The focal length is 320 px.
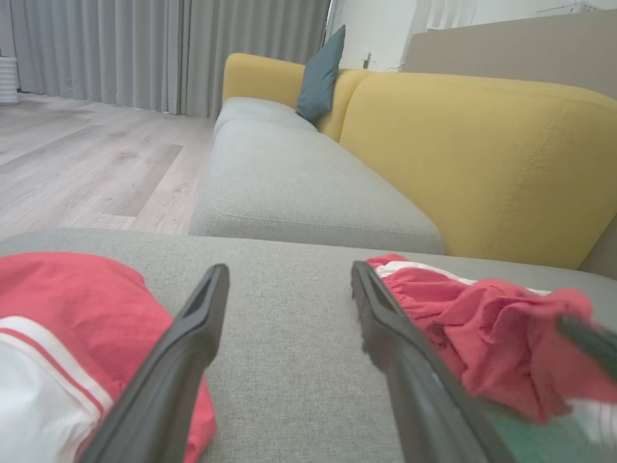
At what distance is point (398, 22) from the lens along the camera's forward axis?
1816 millimetres

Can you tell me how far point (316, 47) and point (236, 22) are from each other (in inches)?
33.22

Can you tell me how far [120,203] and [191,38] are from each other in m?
2.589

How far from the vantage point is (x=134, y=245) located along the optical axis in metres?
0.373

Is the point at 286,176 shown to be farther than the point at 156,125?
No

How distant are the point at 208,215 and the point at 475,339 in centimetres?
50.3

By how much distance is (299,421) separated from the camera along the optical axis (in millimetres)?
210

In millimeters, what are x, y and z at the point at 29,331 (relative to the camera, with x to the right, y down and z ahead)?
(-158, 57, 161)

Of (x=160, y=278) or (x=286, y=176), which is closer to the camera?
(x=160, y=278)

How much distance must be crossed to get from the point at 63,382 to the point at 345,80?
1795mm

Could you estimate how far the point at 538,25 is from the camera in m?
0.980

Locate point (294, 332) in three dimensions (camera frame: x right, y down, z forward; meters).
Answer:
(-0.013, 0.092, 0.284)

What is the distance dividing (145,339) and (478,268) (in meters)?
0.486

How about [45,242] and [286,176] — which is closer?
[45,242]

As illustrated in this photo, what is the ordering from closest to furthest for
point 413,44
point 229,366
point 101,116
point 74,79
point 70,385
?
point 70,385
point 229,366
point 413,44
point 101,116
point 74,79

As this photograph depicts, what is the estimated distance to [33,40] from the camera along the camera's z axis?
2762 millimetres

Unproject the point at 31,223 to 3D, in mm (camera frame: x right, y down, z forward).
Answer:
(-930, -29, 978)

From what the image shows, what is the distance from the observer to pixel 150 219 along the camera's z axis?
1.165 m

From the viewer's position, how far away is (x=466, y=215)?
2.415 feet

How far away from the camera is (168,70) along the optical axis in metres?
3.109

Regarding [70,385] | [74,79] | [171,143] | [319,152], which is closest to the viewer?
[70,385]

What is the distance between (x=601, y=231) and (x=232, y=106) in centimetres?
182.3

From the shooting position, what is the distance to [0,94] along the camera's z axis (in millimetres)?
2279
